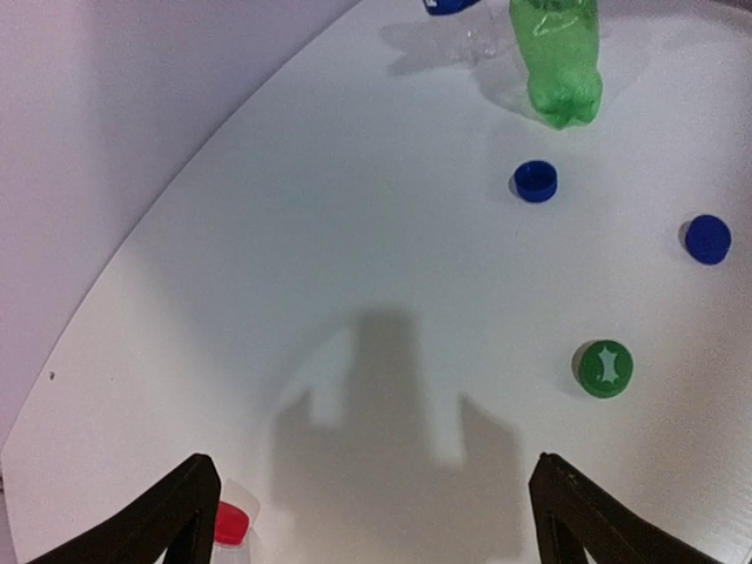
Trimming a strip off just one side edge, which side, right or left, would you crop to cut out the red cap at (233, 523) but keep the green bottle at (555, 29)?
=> left
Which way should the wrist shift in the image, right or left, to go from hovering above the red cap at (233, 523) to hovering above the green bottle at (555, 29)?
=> right
